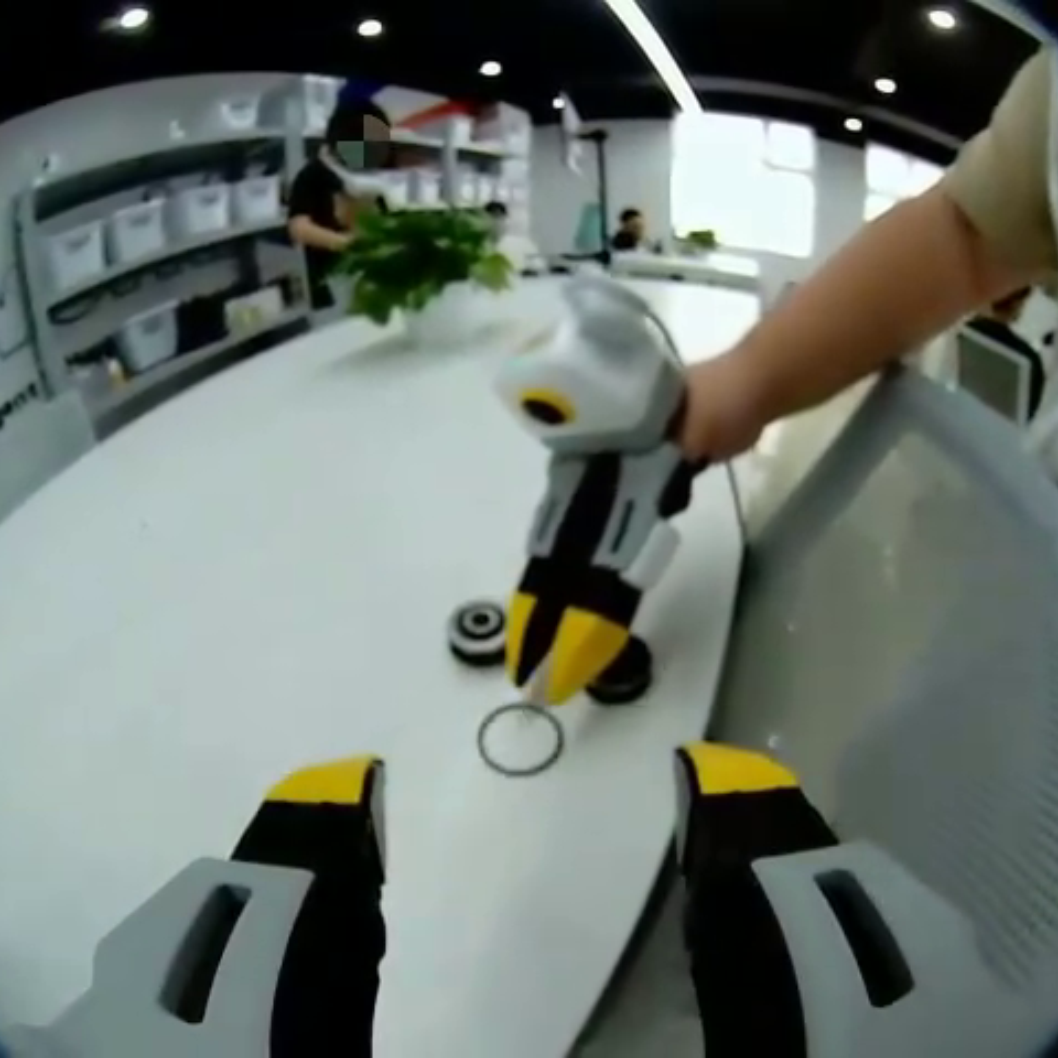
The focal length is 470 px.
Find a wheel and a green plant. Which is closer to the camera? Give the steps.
Wheel: at (477, 622), depth ≈ 27.5 cm
Green plant: at (404, 258), depth ≈ 68.6 cm
Comparison: 27.5 < 68.6
Closer: wheel
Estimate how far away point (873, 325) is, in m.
0.20
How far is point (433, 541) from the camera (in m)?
0.37
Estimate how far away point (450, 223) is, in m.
0.69
